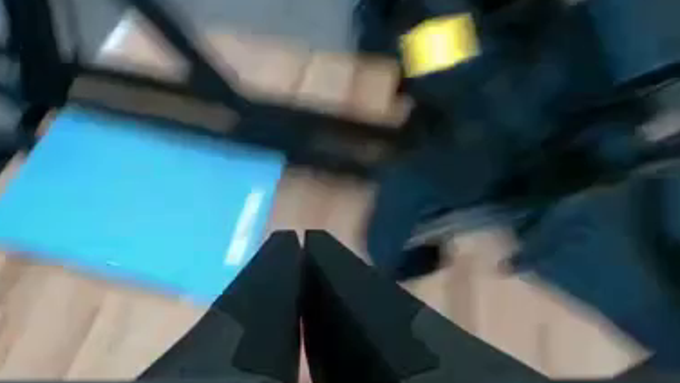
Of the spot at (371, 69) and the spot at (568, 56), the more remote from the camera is the spot at (371, 69).
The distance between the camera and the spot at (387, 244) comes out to 22.1 cm.
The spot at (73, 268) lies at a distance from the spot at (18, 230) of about 6.0 cm.
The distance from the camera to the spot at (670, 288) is 23.0 cm.
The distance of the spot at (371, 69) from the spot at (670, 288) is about 49.2 cm.
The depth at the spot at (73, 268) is 43.6 cm.
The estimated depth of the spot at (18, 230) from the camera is 44.5 cm.
